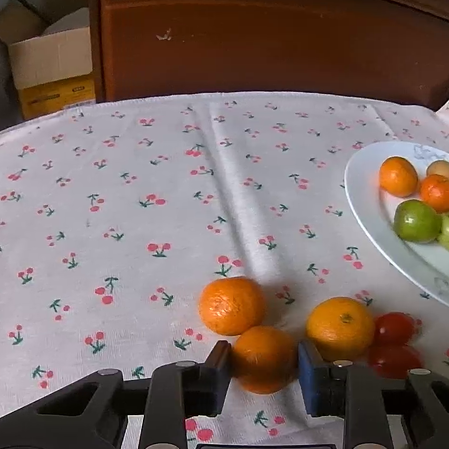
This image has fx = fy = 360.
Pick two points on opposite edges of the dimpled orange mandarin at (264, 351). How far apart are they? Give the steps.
Physical span ≈ 2.9 cm
Edge pixels: (264, 325), (264, 394)
Span in the image = 394 - 325 = 69 px
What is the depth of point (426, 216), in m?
0.22
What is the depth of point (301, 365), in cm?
13.4
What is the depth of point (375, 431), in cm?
6.8
